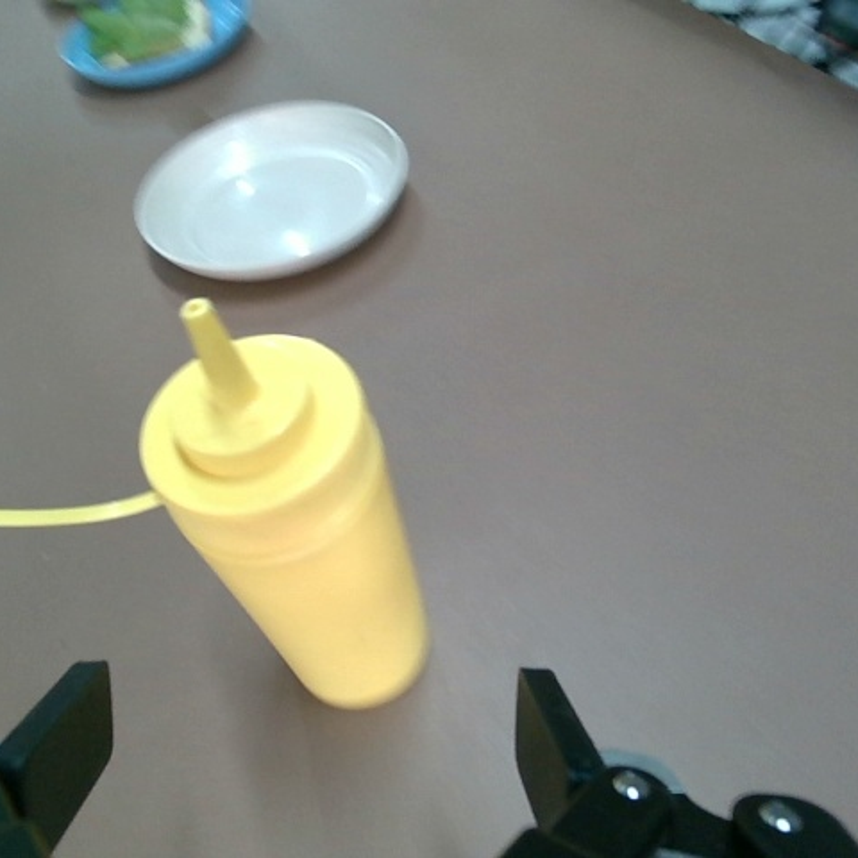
sideways offset the yellow squeeze bottle at pixel 260,445 vs gripper
(Unit: millimetres) Return JSON. Count left as positive. -> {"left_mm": 14}
up/down in my cam frame to face the yellow squeeze bottle at pixel 260,445
Return JSON. -> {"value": "up"}
Given the gripper's current pointing direction, how far ahead of the fingertips is the yellow squeeze bottle at pixel 260,445 in millimetres? Return JSON. -> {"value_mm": 6}
